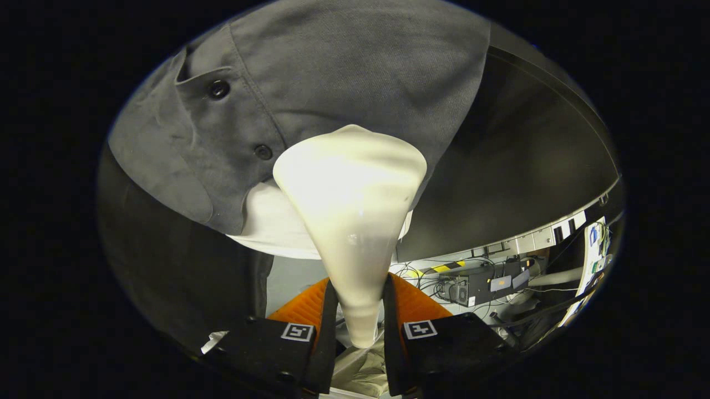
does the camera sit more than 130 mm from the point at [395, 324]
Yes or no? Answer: no
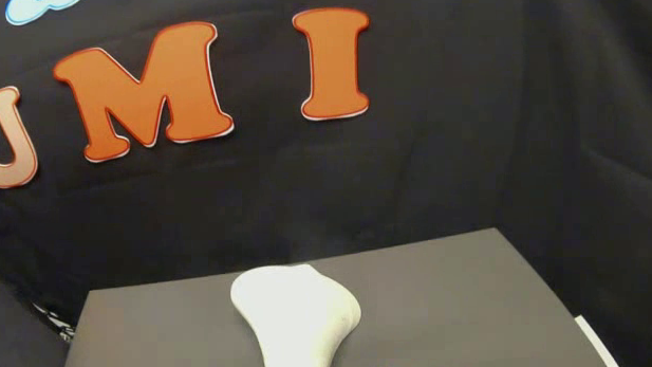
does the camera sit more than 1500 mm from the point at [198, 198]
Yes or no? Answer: no
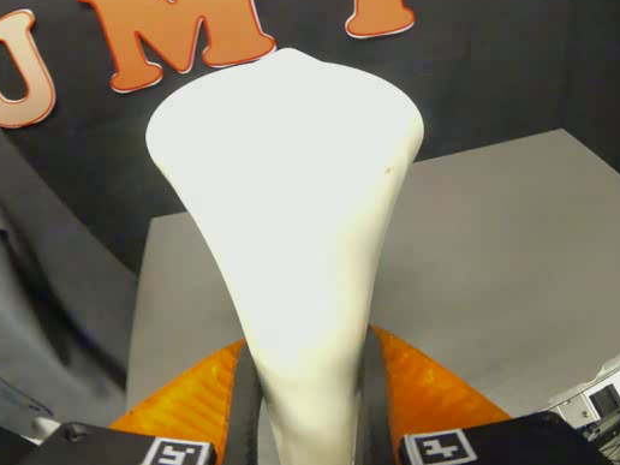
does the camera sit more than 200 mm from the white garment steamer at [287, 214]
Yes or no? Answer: no
